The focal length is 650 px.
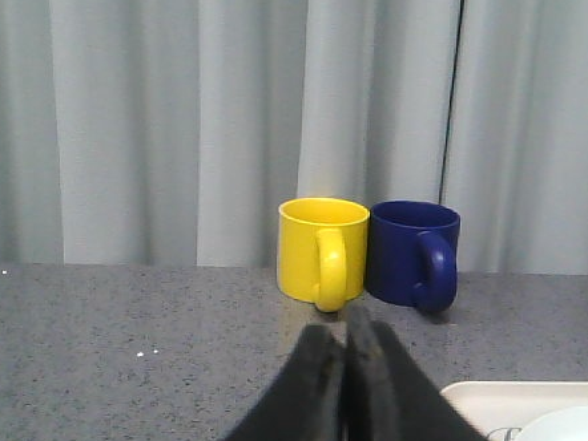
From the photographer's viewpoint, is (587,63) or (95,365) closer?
(95,365)

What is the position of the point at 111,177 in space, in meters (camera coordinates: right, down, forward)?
(-0.188, -0.045, 0.693)

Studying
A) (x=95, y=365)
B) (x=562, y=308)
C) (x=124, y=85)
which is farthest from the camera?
(x=124, y=85)

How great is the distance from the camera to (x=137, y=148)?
693mm

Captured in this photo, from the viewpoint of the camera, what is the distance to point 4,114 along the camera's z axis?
2.286ft

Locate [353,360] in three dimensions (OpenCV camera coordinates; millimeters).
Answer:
(10, 24, 110)

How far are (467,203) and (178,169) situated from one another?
12.21 inches

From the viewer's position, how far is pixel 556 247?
700 mm

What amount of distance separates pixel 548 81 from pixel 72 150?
0.488 metres

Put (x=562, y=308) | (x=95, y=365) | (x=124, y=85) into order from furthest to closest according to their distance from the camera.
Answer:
1. (x=124, y=85)
2. (x=562, y=308)
3. (x=95, y=365)

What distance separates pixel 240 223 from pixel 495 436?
1.188 feet

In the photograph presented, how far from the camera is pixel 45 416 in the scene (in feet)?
1.487

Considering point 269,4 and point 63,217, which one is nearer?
point 269,4

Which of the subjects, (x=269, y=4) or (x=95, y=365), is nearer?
(x=95, y=365)

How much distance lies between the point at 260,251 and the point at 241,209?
5.5 cm

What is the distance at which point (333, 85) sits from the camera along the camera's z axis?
647 mm

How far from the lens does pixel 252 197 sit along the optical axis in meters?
0.695

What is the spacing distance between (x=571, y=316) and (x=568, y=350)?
0.071 meters

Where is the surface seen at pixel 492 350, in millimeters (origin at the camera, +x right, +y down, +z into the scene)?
(169, 110, 544)

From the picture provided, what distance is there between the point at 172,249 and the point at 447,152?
1.046ft

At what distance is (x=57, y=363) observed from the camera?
517 millimetres

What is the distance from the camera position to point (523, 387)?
469mm

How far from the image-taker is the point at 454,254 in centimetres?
58.7
